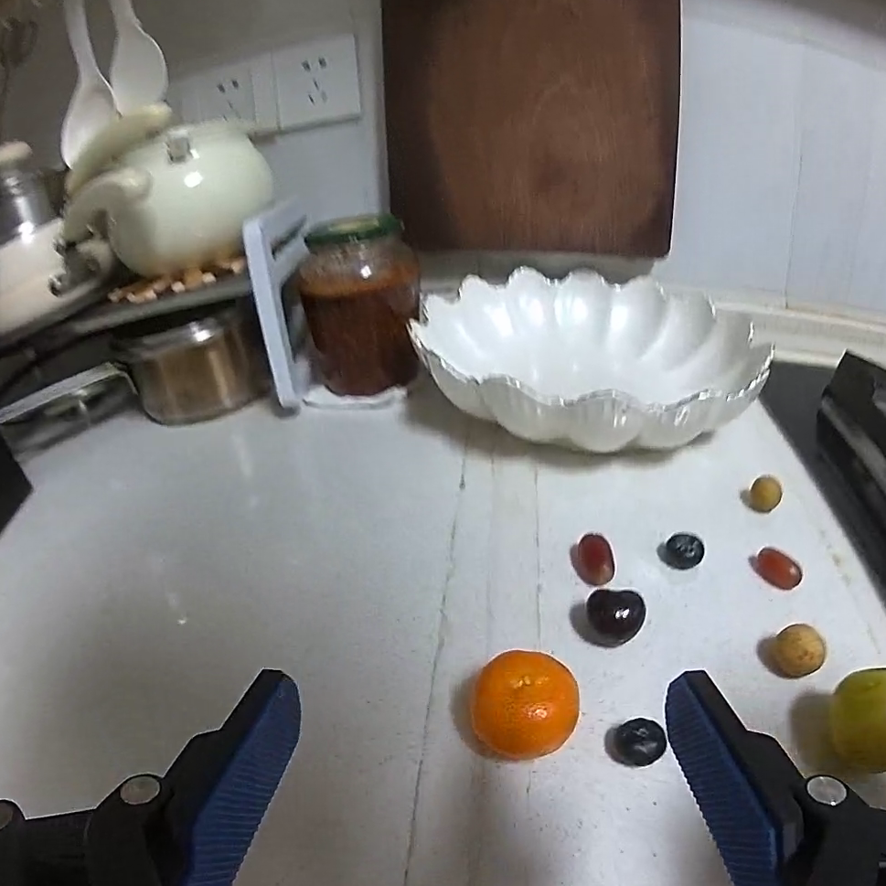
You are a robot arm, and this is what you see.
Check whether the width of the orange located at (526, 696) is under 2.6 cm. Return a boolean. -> false
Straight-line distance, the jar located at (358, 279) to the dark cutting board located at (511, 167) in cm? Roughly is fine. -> 19 cm or so.
